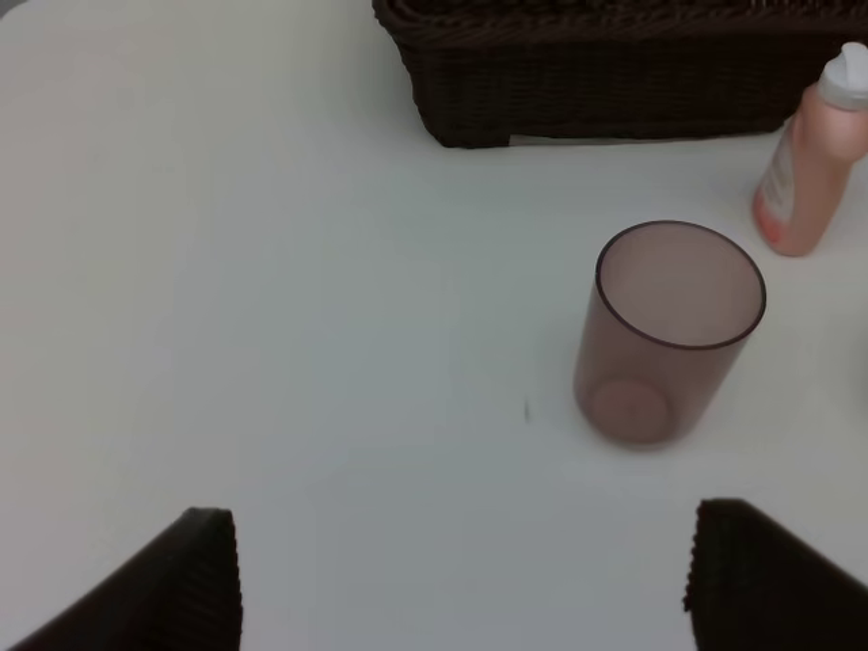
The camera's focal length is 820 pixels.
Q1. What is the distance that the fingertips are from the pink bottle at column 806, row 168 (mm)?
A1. 380 mm

